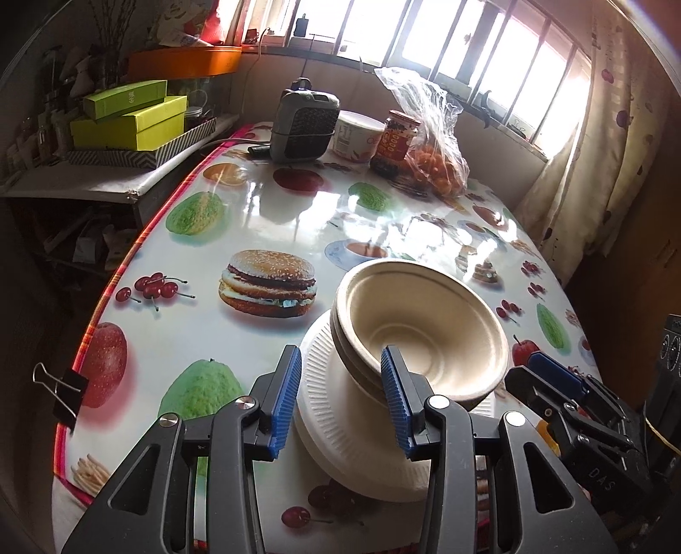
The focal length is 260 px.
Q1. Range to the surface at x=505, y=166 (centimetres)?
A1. 68.4

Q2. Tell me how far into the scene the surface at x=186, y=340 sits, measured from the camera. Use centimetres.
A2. 18.6

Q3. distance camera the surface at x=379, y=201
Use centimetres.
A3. 40.9

